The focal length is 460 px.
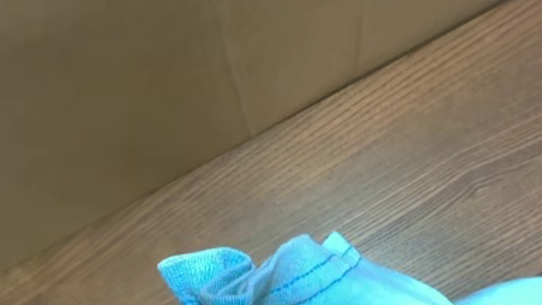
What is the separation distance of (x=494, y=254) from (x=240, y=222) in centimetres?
24.6

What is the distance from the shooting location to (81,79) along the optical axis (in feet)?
1.037

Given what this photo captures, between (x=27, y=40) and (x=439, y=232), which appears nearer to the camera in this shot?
(x=27, y=40)

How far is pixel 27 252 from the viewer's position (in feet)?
1.552

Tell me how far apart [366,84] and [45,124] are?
354 mm

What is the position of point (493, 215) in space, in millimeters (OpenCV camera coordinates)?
(214, 61, 460)

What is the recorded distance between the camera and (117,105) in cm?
35.9

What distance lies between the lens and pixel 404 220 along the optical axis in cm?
46.7

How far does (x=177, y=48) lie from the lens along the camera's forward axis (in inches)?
13.57

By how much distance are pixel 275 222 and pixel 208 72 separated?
0.582 feet

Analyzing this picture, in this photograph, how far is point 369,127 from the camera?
0.518 meters

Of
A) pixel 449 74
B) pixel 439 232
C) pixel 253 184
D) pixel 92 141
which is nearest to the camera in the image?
pixel 92 141

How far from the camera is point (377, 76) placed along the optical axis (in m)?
0.547

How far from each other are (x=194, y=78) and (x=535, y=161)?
0.349 meters

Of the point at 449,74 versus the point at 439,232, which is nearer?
the point at 439,232

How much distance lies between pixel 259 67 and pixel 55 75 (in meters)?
0.183

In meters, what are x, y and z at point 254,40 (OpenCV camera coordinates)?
(-0.015, -0.094, 0.388)

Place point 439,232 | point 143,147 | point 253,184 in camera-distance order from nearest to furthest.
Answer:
point 143,147
point 439,232
point 253,184

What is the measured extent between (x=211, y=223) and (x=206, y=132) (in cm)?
10.0

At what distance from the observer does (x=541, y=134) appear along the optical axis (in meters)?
0.493

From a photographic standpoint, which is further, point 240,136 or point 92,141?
point 240,136

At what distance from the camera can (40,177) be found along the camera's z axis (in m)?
0.380

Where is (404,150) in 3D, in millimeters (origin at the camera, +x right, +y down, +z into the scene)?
(140, -2, 501)
